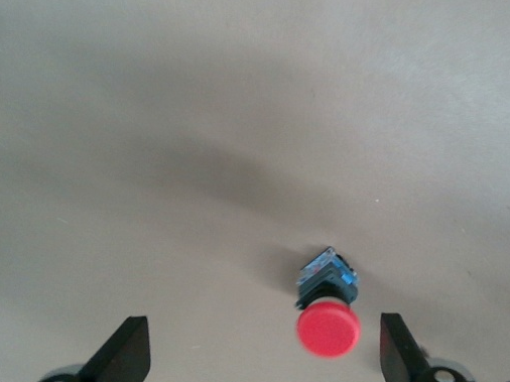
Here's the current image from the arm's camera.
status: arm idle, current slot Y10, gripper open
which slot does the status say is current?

the current slot is Y10.

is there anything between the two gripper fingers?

yes, there's a push button sitting between them.

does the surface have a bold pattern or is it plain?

it's plain, with just some soft shadows and a few tiny specks.

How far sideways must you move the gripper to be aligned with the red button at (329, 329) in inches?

Compared with the fingertips, the red button at (329, 329) sits off to the side by 1.3 inches to the right.

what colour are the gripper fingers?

black

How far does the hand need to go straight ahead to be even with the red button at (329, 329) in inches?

The axial distance from the jaws to the red button at (329, 329) is 2.7 inches.

